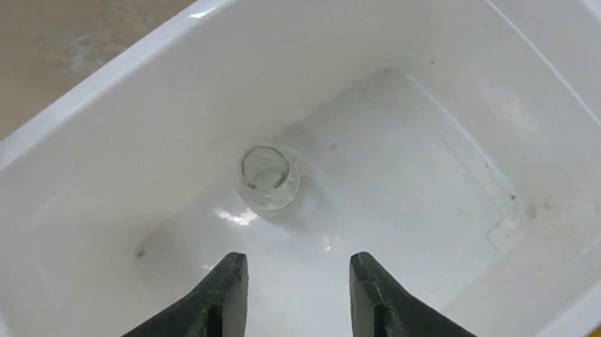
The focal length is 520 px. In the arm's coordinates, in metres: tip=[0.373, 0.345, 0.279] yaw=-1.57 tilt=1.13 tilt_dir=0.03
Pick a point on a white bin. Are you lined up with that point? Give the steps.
White bin: pixel (416, 48)
Going straight down, the gripper lands at: (322, 305)
Offset right in the picture ≈ 0.078 m
Offset up in the picture ≈ 0.197 m
Picture right, in the arm's axes = (cos(yaw), sin(yaw)) = (cos(-1.57), sin(-1.57)) = (0.001, -1.000)
Picture up, in the arm's axes = (-sin(yaw), cos(yaw)) = (1.000, 0.001)
Move = offset right * picture right + offset up * picture up = 0.078 * (0.001, -1.000) + 0.197 * (1.000, 0.001) = (0.197, -0.078) m
Goal = tip + move = (0.373, 0.345) + (0.197, -0.078) = (0.570, 0.267) m
Distance to move = sqrt(0.197^2 + (-0.078)^2) = 0.212 m
Lined up (within 0.02 m)? 0.212 >= 0.02, so no
